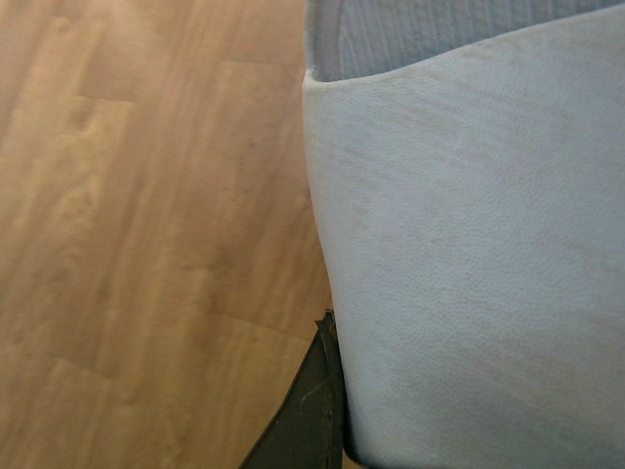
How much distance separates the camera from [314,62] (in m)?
0.081

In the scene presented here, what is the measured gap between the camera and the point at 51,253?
505 mm

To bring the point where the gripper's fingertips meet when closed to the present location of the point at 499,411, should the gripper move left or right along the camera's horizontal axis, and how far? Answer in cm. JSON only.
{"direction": "right", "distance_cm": 2.1}

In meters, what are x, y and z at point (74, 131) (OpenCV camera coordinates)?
(-0.332, -0.151, 0.540)

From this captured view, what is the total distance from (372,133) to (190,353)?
0.394 m

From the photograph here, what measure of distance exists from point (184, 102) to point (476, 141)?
0.489m

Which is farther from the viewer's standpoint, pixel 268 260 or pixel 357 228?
pixel 268 260

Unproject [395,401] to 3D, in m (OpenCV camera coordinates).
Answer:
(0.014, 0.026, 0.064)

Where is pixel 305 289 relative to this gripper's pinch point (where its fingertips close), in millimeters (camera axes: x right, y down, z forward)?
(-16, 29, 291)

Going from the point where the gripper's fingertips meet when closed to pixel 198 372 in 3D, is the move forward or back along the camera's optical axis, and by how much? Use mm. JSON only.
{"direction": "forward", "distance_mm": 305}

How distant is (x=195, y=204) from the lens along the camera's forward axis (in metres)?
0.447

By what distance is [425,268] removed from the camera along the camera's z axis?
67mm

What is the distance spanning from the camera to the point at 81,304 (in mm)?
473

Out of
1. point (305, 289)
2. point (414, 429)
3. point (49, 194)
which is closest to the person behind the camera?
point (414, 429)

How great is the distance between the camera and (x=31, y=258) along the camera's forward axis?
513mm

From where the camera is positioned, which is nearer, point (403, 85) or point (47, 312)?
point (403, 85)

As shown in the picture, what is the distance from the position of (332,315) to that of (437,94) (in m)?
0.046

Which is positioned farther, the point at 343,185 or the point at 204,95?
the point at 204,95

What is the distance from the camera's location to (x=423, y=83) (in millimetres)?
72

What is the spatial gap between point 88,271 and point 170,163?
168mm

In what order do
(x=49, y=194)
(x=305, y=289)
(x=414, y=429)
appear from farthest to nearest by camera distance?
(x=49, y=194)
(x=305, y=289)
(x=414, y=429)

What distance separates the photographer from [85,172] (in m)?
0.517

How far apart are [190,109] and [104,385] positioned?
34.1 centimetres

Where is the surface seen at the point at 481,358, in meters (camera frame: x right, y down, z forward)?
(0.027, 0.019, 0.062)

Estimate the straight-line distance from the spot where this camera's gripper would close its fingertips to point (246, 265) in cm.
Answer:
32.1

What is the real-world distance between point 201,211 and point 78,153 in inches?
9.01

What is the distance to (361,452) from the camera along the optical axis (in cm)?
7.1
